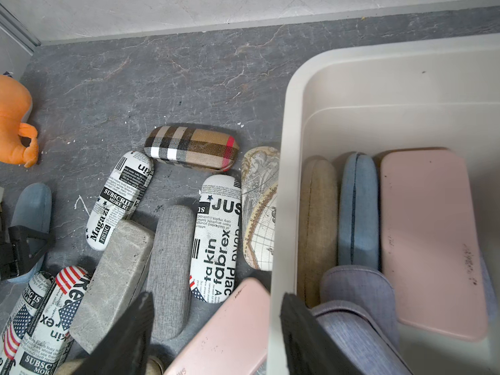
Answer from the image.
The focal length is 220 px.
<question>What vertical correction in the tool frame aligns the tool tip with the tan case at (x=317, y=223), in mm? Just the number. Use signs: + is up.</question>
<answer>-62</answer>
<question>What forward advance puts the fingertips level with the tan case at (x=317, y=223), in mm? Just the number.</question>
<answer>130</answer>
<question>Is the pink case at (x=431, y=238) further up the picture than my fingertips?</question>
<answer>yes</answer>
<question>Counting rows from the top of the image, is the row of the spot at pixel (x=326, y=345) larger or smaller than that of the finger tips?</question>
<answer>larger</answer>
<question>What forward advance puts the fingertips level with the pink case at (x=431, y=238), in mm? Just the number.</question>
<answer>105</answer>
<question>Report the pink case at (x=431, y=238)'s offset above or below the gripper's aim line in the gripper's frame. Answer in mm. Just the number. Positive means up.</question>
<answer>-57</answer>
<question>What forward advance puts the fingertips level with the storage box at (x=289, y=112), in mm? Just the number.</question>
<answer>113</answer>
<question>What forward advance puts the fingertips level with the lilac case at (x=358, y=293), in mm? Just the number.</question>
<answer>68</answer>
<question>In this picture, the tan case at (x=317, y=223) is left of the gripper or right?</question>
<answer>right</answer>
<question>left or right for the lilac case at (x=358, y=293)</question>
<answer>right</answer>
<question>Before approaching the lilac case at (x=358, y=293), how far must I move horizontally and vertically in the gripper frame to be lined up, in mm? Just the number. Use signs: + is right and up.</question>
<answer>[118, -82]</answer>
